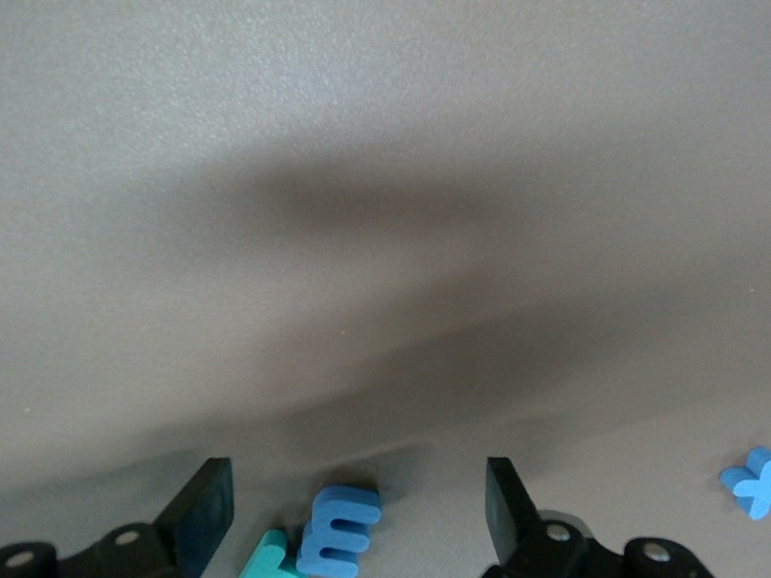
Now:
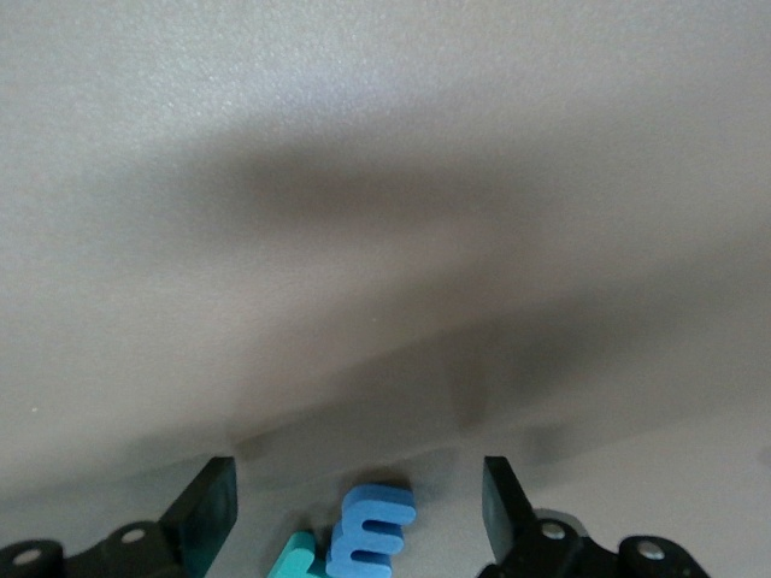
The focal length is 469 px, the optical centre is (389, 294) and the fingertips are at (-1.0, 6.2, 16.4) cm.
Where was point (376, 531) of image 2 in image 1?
[344, 530]
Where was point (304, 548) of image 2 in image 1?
[276, 545]
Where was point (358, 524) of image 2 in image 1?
[327, 523]
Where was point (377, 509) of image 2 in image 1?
[345, 509]
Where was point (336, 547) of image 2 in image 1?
[306, 544]
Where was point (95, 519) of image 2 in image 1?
[91, 516]
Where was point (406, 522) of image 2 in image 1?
[372, 521]
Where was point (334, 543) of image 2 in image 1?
[304, 541]
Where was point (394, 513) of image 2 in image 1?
[361, 513]
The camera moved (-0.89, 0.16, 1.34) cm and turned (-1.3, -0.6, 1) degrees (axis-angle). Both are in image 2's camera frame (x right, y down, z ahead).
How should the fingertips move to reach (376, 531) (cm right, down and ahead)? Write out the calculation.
In image 1: (344, 530)
Lens distortion: small
With the camera's turn undone = (344, 530) rotated by (1.3, 0.6, -1) degrees = (353, 517)
Parallax in x = 353 - 376 = -23 px
Pixels from centre = 353 - 389 = -36 px
Depth = (focal length · move right - pixels from centre · move ahead) / parallax = (469 · (-0.89) - (-36) · 1.34) / (-23) = (-417.41 - (-48.24)) / (-23) = -369.17 / (-23) = 16.1 cm
Right of the camera = (x - centre x) · depth / focal length = (376 - 389) · 16.1 / 469 = -0.4 cm
Down from the camera = (y - centre y) · depth / focal length = (531 - 294) · 16.1 / 469 = 8.1 cm
From the fingertips = (right, down, depth) - fingertips = (-0.4, 8.1, 16.1) - (-1.0, 6.2, 16.4) = (0.6, 1.9, -0.3) cm
Is that point where the fingertips would close? no
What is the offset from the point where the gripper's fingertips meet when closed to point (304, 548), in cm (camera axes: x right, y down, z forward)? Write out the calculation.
In image 1: (276, 545)
Lens distortion: small
With the camera's turn undone = (276, 545) rotated by (1.3, 0.6, -1) degrees = (287, 533)
Parallax in x = 287 - 304 = -17 px
Pixels from centre = 287 - 389 = -102 px
Depth = (focal length · move right - pixels from centre · move ahead) / parallax = (469 · (-0.89) - (-102) · 1.34) / (-17) = (-417.41 - (-136.68)) / (-17) = -280.73 / (-17) = 16.5 cm
Right of the camera ≈ -3.0 cm
Down from the camera ≈ 9.1 cm
From the fingertips = (right, down, depth) - fingertips = (-3.0, 9.1, 16.5) - (-1.0, 6.2, 16.4) = (-2.0, 2.9, 0.1) cm
Is that point where the fingertips would close? no
